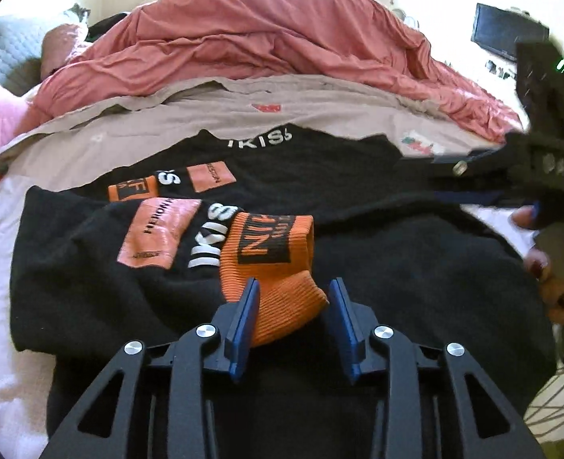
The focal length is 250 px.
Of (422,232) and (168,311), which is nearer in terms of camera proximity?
(168,311)

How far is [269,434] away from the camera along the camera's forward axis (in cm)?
8.5

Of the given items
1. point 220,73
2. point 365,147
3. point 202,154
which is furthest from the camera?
point 220,73

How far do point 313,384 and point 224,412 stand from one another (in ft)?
0.153

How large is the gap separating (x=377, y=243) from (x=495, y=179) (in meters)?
0.117

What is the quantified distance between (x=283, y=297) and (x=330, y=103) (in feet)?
1.553

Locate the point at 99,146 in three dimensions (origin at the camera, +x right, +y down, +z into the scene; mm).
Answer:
(-292, -129, 293)

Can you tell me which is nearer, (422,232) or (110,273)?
(110,273)

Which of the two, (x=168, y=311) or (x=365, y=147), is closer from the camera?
(x=168, y=311)

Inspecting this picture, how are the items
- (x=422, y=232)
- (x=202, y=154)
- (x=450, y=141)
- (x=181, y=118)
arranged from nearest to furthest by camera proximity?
(x=422, y=232), (x=202, y=154), (x=181, y=118), (x=450, y=141)

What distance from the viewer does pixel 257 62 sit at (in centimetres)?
53.5

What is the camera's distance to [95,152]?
0.281 metres

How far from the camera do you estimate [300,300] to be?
0.372 feet

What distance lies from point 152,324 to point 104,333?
1.46 inches

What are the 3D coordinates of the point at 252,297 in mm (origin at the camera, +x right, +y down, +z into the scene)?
(-13, 29, 103)

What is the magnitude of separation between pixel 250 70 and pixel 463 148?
0.562 meters

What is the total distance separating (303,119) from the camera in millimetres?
373

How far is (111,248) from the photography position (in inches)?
5.18

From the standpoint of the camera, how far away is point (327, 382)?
0.105 metres

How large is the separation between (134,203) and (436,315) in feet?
0.734

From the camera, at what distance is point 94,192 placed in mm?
205

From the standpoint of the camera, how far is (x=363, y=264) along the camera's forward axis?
0.168 meters

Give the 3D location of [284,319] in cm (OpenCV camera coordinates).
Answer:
(0.1, 4.2, 11.1)
